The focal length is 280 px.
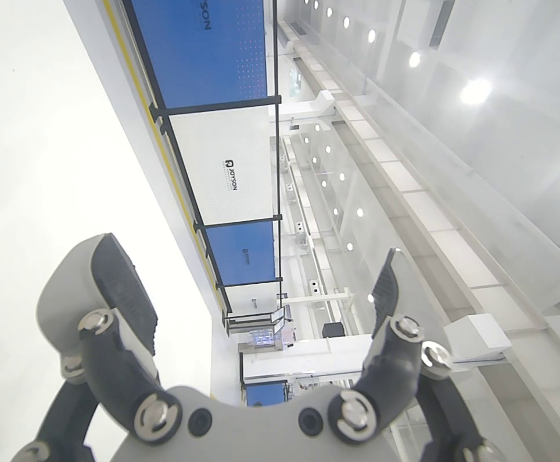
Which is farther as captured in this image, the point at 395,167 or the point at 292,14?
the point at 292,14

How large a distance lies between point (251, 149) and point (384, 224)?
3.209 meters

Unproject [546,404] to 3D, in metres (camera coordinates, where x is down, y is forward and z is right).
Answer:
(1.661, 2.604, 2.544)

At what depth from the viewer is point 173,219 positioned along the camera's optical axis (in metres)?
2.411

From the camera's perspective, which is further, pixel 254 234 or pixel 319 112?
pixel 319 112

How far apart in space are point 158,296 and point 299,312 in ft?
16.193

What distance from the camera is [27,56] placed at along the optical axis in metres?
0.232

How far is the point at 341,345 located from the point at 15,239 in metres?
4.459

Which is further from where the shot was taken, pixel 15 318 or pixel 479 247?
pixel 479 247

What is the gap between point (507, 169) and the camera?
10.574 feet

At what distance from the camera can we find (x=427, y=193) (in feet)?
14.025

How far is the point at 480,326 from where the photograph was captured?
3.030m

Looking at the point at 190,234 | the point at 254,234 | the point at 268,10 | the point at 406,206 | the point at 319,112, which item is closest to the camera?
the point at 268,10

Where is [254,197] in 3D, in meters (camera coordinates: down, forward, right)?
(-0.362, 2.803, -0.277)

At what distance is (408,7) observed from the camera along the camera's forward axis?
400.1 cm

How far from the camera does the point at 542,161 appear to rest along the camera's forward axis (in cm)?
286.3

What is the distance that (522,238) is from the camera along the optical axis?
10.428ft

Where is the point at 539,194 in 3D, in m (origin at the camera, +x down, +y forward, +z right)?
(-0.385, 2.965, 2.707)

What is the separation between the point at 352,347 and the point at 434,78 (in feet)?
13.353

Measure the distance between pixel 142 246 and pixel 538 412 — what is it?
4.146 m

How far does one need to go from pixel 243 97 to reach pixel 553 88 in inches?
114.91

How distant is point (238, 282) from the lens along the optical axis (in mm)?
3940

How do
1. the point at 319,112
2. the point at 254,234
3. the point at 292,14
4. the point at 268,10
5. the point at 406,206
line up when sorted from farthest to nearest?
the point at 292,14 > the point at 319,112 > the point at 406,206 > the point at 254,234 > the point at 268,10
